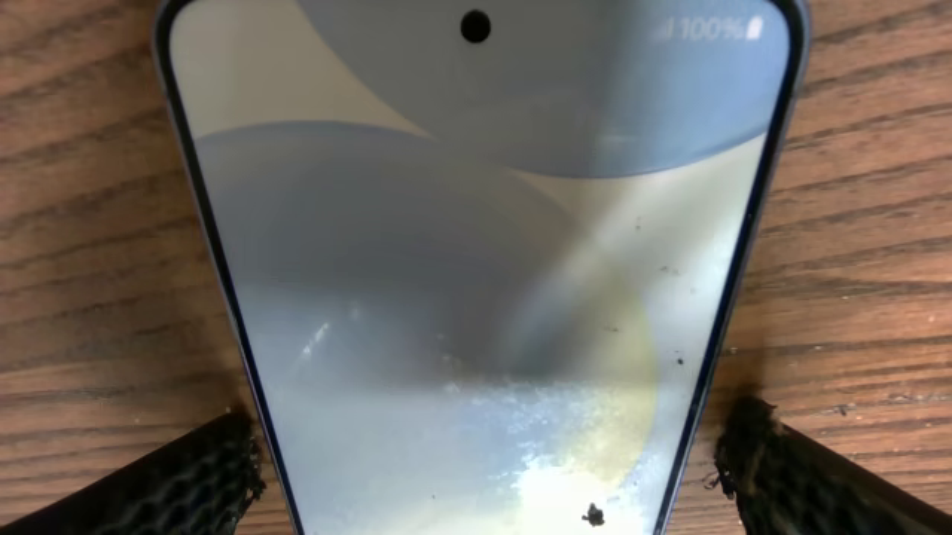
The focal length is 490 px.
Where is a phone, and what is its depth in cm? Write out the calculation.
Location: (476, 268)
Opposite edges: (219, 267), (743, 267)
Span in pixels = 743 - 219 = 524 px
True span ≈ 8.4 cm
Distance = focal length × true span / span in pixels = 490 × 8.4 / 524 = 7.9 cm
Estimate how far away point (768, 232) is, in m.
0.075
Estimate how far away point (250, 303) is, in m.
0.081
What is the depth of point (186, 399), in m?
0.091
